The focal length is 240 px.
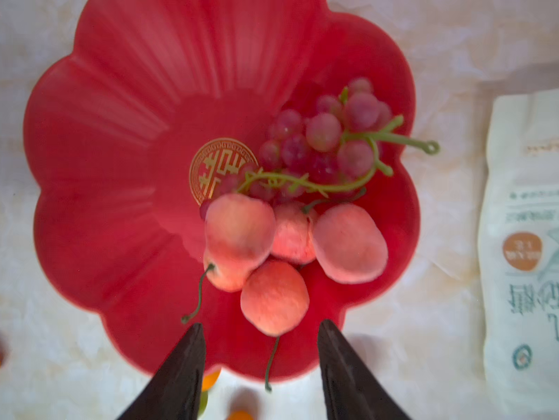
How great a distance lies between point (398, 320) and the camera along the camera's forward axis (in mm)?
197

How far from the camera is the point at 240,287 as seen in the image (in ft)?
0.543

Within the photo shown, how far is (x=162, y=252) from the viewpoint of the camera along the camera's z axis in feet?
0.612

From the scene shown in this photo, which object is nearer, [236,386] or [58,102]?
[58,102]

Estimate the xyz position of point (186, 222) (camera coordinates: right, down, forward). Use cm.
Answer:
(-7.9, 1.0, 19.3)

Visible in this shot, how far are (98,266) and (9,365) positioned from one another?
0.177 meters

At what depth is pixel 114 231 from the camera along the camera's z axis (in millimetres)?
174

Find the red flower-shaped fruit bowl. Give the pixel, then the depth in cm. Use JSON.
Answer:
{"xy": [108, 163], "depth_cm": 17.0}

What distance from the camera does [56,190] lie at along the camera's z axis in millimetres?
149

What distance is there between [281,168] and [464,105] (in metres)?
0.147

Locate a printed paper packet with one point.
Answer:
[548,254]

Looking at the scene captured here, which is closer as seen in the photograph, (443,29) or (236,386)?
(443,29)

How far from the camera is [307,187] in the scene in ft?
0.434

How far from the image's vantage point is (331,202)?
148mm

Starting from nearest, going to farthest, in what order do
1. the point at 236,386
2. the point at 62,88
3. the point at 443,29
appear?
the point at 62,88 → the point at 443,29 → the point at 236,386

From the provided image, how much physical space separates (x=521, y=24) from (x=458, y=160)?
9.6 centimetres

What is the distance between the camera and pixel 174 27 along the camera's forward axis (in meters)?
0.147

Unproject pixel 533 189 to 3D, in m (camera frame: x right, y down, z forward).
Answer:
(0.170, -0.013, 0.172)

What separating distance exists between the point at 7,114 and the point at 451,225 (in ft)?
1.278
